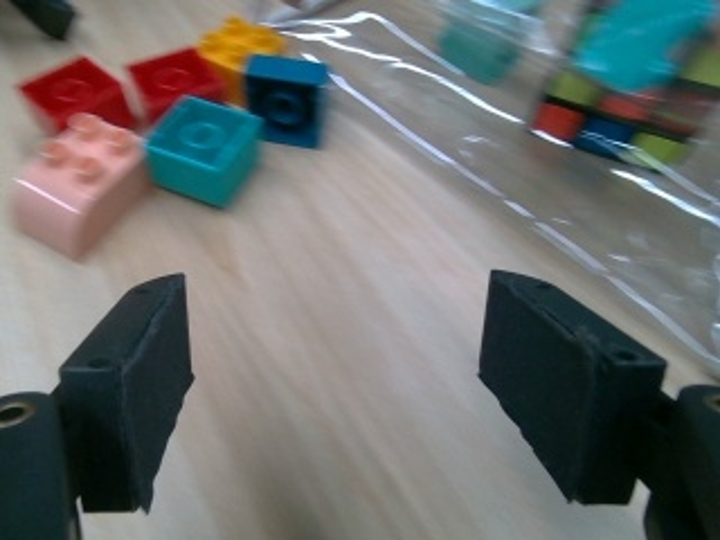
Query: How long is the pink block at pixel column 84, row 181 at its longest point?
a) 17.1 centimetres
b) 9.4 centimetres
c) 5.2 centimetres
Result: c
Query: What's the minimum gripper opening that fits around the pink block at pixel column 84, row 181?
a) 6.3 centimetres
b) 3.4 centimetres
c) 11.7 centimetres
d) 1.8 centimetres
Result: b
